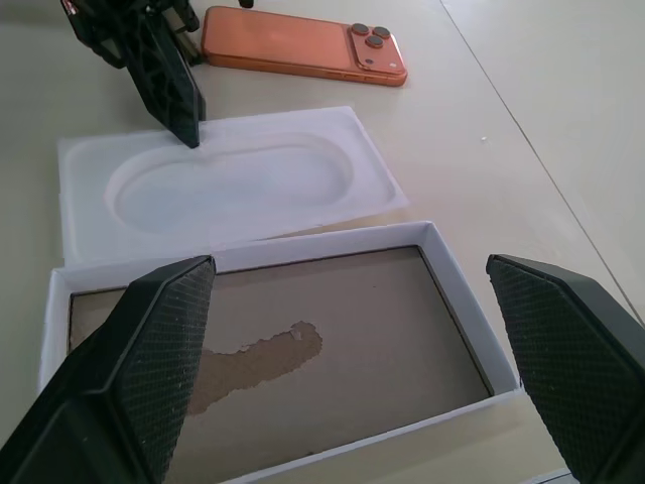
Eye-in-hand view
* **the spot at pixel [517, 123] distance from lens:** 33.3 cm.
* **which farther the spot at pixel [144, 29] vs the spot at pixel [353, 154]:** The spot at pixel [353, 154].
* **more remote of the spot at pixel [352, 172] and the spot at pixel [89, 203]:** The spot at pixel [352, 172].
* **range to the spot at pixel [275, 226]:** 21.9 cm.
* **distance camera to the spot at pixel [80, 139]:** 23.2 cm.
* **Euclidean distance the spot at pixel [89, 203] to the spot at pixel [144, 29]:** 9.6 cm.
